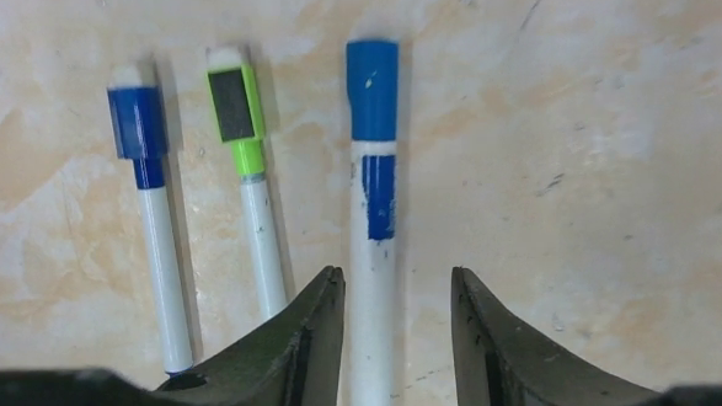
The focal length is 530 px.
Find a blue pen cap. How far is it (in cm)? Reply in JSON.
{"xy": [372, 55], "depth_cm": 16.3}
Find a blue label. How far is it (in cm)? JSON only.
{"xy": [379, 164], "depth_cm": 16.9}
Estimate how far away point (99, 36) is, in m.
0.175
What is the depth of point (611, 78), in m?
0.177
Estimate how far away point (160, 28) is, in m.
0.175
